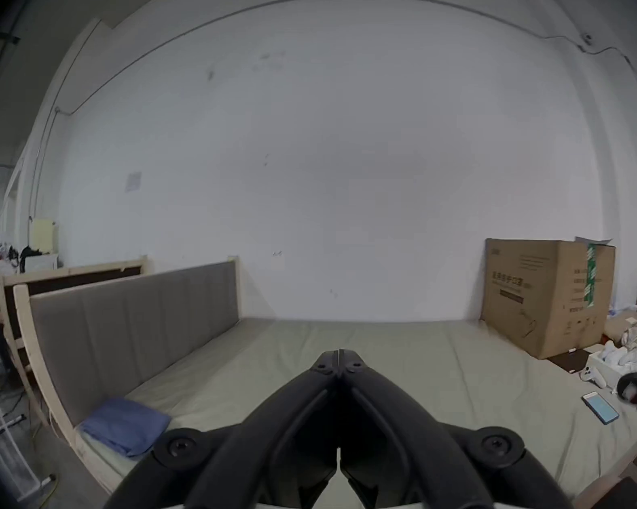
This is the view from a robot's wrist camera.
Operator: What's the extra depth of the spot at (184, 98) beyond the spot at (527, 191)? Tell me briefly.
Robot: Roughly 0.33 metres farther from the camera.
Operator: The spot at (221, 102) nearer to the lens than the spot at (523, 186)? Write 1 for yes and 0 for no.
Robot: 0
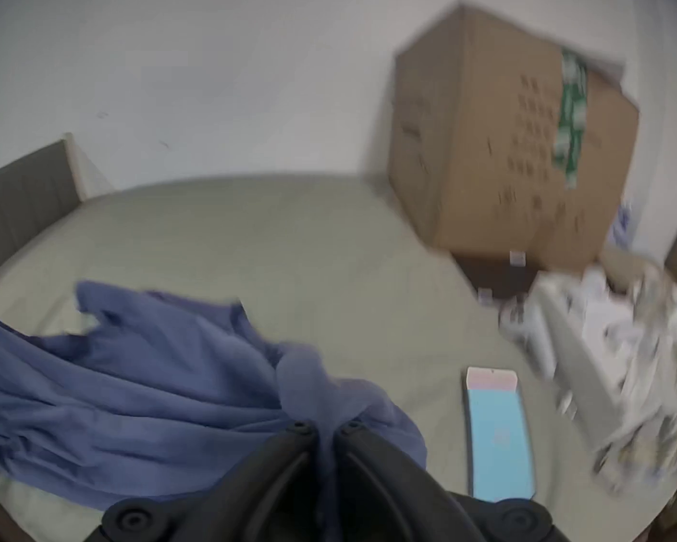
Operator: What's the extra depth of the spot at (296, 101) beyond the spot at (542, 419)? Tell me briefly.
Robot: Roughly 0.65 metres farther from the camera.
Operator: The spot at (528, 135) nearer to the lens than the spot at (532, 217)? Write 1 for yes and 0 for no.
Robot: 1
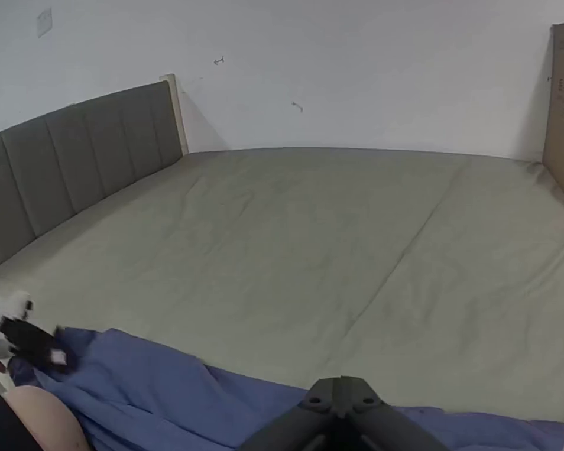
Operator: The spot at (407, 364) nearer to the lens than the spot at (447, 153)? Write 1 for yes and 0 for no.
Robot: 1
